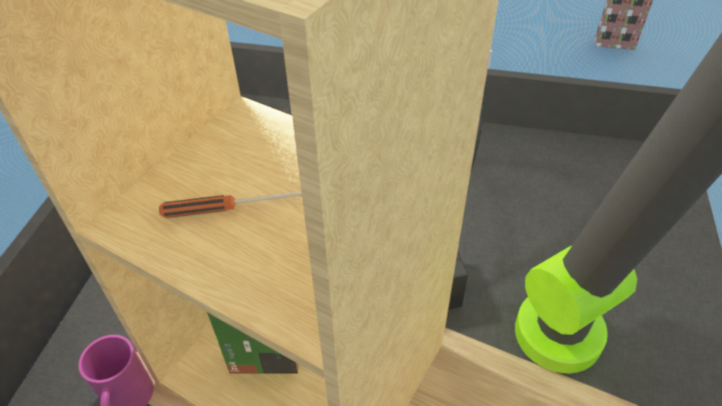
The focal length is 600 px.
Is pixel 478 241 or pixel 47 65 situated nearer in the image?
pixel 47 65

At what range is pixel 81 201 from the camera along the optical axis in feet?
1.89

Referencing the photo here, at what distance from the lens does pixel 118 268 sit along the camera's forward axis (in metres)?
0.66

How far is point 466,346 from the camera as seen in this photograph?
859 mm

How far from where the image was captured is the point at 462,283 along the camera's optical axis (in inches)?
33.75

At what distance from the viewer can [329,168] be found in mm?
319

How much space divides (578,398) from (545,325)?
4.12 inches

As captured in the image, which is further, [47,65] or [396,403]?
[396,403]

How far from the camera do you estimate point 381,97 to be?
13.56 inches

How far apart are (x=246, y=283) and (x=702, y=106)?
414 millimetres

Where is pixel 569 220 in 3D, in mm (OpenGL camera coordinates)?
(357, -30, -1023)

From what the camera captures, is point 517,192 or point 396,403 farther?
point 517,192

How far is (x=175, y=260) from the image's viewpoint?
559 mm

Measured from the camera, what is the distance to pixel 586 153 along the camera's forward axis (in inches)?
44.84

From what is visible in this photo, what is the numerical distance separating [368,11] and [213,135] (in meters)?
0.43

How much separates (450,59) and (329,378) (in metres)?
0.27

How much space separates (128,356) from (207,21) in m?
0.46

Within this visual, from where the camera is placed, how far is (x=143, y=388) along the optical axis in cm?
78.8

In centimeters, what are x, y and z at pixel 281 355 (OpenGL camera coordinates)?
(-10.4, -20.0, -78.3)

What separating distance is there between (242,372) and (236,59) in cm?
67.1

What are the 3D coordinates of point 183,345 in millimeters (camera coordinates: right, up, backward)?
(-247, -199, -831)

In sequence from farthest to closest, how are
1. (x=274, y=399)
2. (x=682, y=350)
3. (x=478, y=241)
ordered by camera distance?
1. (x=478, y=241)
2. (x=682, y=350)
3. (x=274, y=399)

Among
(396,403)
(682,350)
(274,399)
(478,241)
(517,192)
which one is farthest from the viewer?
(517,192)
